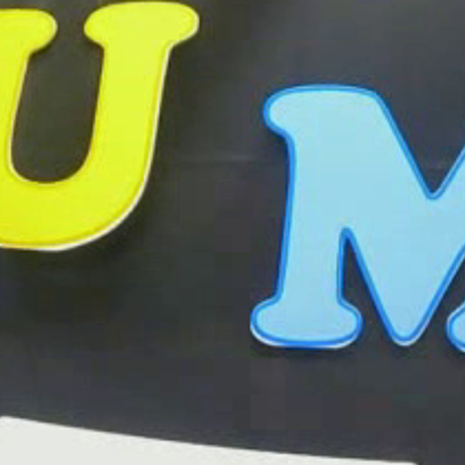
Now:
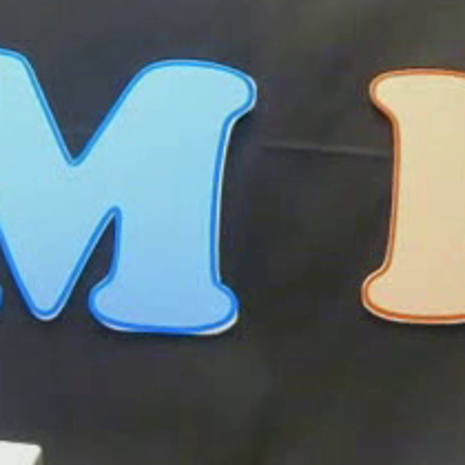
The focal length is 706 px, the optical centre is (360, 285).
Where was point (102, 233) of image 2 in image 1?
[461, 264]
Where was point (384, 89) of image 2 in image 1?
out of view
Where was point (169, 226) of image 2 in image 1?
out of view
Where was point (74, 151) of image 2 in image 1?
[432, 186]
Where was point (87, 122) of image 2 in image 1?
[443, 159]
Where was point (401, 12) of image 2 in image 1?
out of view
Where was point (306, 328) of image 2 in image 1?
out of view
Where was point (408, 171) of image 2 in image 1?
out of view
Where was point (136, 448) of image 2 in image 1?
out of view
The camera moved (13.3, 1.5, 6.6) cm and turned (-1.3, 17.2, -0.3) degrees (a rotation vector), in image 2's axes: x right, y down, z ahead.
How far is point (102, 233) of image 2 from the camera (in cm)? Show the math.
In image 1: (461, 264)
Lens distortion: too large to triangulate
Depth ≈ 61.7 cm
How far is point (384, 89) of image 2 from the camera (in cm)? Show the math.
In image 1: out of view, so can't triangulate
Depth ≈ 68.5 cm
